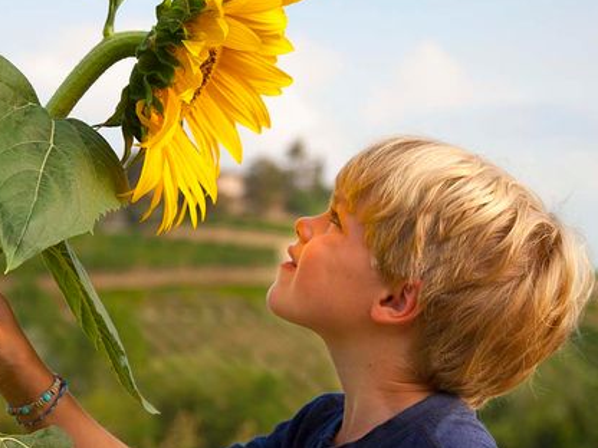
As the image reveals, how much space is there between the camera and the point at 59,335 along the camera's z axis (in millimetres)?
27140

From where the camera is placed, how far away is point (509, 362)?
1.68 metres

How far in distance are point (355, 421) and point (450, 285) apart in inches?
8.0

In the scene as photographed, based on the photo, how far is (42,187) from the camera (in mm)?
1170

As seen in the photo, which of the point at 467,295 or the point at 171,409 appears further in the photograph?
the point at 171,409

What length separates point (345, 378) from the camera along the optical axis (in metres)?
1.70

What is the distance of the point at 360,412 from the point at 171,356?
32.2 metres

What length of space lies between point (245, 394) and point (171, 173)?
22.7 meters

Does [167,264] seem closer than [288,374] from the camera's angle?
No

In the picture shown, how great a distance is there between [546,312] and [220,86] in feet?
1.70

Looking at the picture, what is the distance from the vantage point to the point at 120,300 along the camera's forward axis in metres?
37.4

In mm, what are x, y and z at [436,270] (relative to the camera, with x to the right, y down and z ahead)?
(159, 54, 1627)

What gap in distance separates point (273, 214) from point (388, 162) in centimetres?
4406

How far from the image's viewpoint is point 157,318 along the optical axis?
38771 millimetres

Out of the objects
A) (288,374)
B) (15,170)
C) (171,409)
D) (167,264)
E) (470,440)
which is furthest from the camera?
(167,264)

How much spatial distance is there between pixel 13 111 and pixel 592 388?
40.9 m

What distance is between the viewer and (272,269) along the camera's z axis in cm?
4508

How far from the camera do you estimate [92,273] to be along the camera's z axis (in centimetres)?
4069

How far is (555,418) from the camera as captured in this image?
30.7 metres

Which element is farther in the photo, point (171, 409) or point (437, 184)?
point (171, 409)

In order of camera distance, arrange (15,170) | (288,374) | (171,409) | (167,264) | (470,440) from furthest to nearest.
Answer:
1. (167,264)
2. (288,374)
3. (171,409)
4. (470,440)
5. (15,170)

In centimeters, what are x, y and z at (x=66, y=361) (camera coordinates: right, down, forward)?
(-394, 234, 2409)

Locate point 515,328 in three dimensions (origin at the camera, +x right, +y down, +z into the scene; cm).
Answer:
(26, 12, 166)
